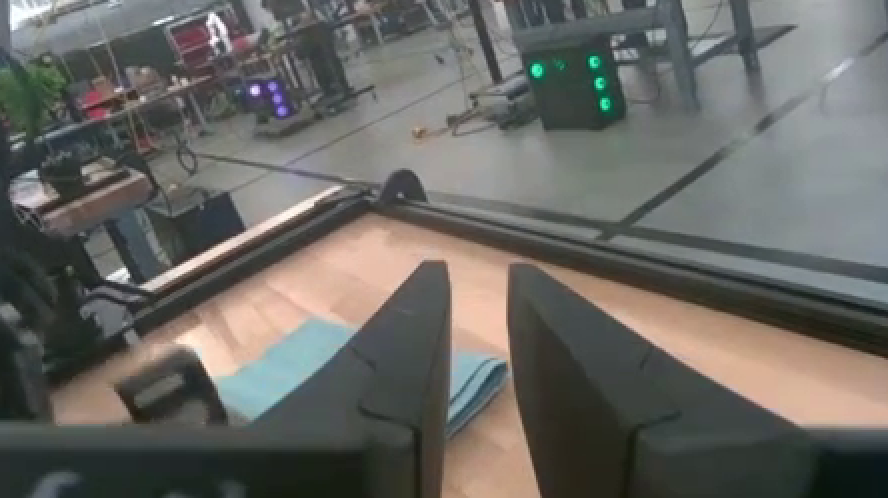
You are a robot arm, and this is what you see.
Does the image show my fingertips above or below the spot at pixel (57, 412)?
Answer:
above
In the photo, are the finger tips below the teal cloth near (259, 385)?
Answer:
no
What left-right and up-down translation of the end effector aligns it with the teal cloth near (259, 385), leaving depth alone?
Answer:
13.6 cm left, 25.6 cm down
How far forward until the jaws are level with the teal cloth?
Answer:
31.0 cm
